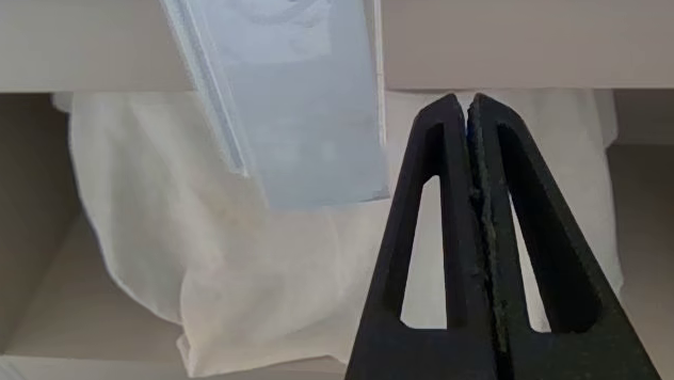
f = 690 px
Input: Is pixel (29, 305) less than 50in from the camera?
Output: yes
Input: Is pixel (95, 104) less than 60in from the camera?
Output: yes
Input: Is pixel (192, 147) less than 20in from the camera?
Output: no
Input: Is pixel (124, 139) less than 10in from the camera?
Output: no
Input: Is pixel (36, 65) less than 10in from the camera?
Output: no
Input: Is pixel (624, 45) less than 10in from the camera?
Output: no
